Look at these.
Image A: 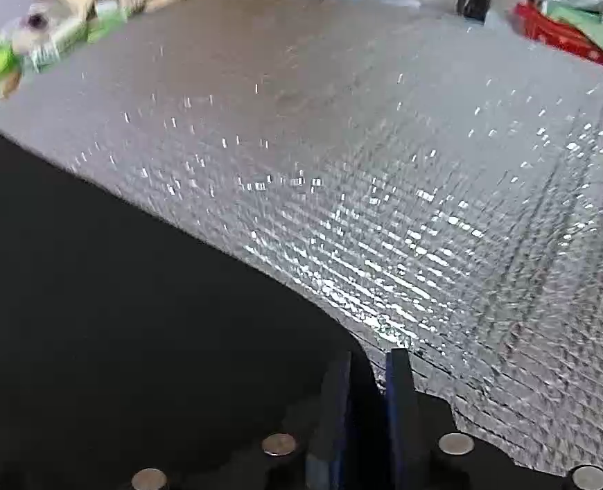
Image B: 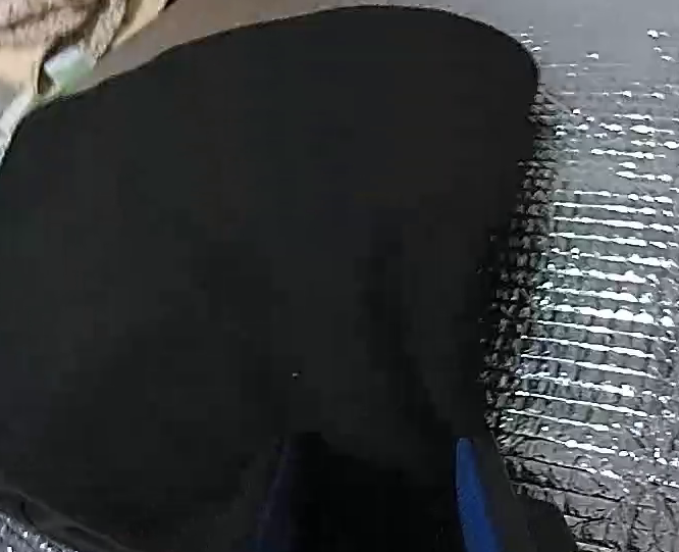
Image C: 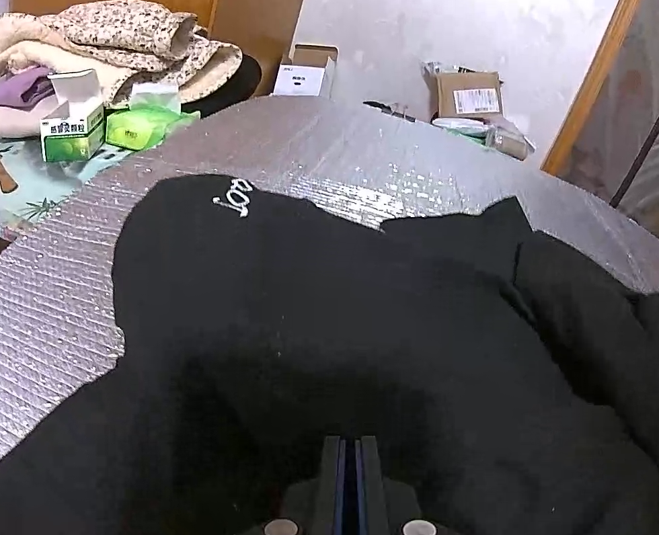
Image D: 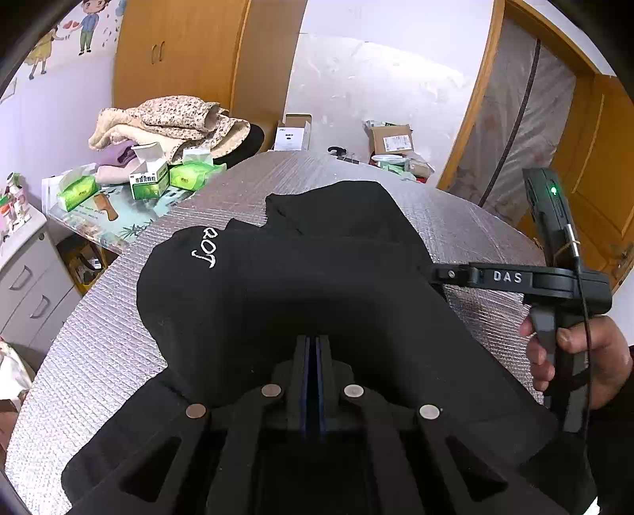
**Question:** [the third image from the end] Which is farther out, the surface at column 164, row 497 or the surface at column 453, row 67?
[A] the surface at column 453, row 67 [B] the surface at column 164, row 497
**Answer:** [A] the surface at column 453, row 67

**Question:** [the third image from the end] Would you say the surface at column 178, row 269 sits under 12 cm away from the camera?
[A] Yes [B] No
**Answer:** [B] No

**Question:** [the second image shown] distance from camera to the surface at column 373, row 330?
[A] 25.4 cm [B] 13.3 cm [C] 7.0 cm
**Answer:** [B] 13.3 cm

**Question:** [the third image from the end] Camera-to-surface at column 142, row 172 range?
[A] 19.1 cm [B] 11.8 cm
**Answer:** [A] 19.1 cm

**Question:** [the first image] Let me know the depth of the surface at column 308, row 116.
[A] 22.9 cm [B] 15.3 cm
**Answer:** [A] 22.9 cm

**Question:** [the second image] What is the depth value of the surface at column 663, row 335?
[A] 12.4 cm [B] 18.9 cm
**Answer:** [A] 12.4 cm

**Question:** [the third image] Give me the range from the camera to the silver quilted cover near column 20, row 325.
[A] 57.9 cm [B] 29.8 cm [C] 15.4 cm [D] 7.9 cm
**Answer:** [C] 15.4 cm

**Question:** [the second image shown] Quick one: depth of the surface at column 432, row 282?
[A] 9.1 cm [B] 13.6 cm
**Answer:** [B] 13.6 cm

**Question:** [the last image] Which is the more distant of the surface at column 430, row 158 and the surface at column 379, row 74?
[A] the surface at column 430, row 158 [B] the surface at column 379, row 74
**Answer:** [A] the surface at column 430, row 158

